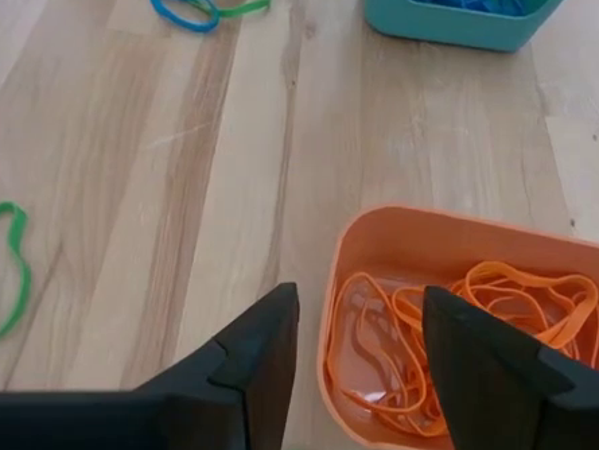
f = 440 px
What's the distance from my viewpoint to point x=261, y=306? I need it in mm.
89 mm
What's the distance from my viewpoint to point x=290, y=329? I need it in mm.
84 mm
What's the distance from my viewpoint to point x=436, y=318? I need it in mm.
94 mm
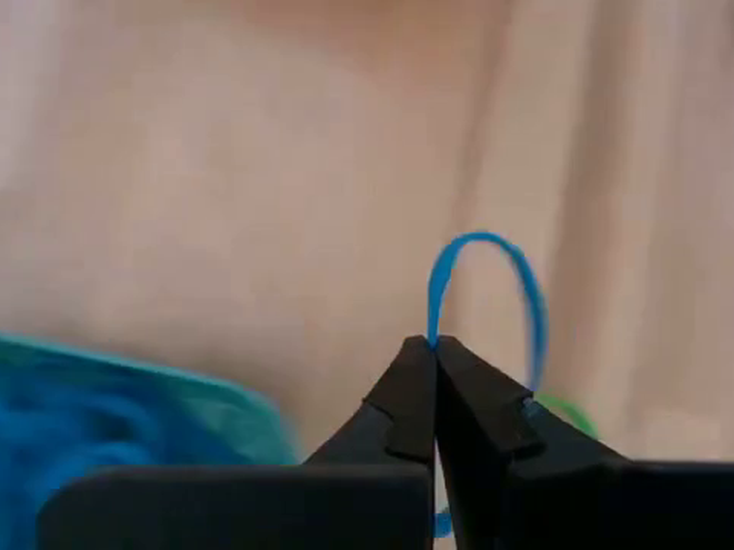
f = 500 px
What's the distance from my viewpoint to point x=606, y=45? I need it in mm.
231 mm
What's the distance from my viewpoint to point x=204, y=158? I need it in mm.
212 mm
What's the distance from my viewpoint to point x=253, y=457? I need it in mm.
194 mm
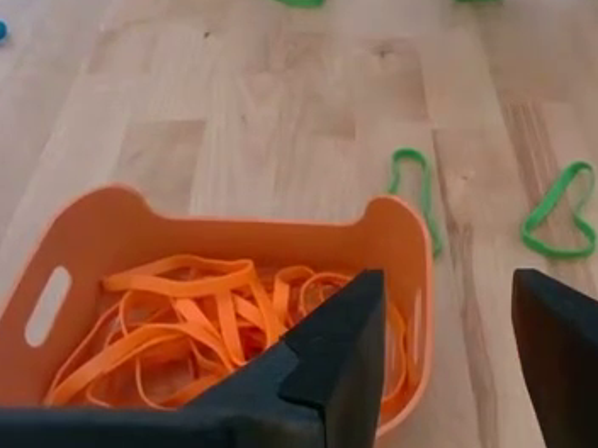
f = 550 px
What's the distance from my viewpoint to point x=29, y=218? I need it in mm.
326 mm
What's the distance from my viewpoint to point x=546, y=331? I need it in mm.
83 mm
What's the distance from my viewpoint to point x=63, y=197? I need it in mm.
332 mm
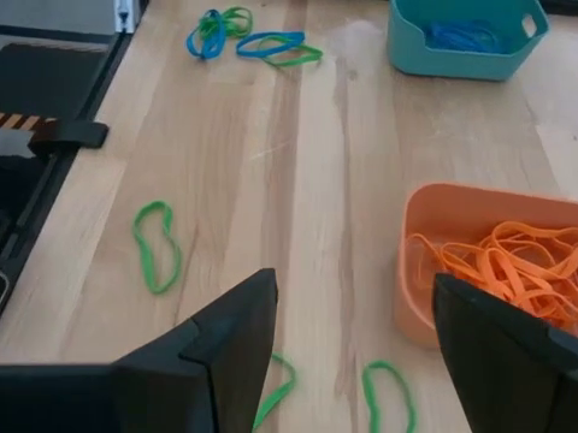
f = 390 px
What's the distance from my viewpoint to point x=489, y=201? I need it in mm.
254 mm
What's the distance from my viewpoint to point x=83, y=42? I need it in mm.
1740 mm
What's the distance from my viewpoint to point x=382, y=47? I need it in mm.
431 mm
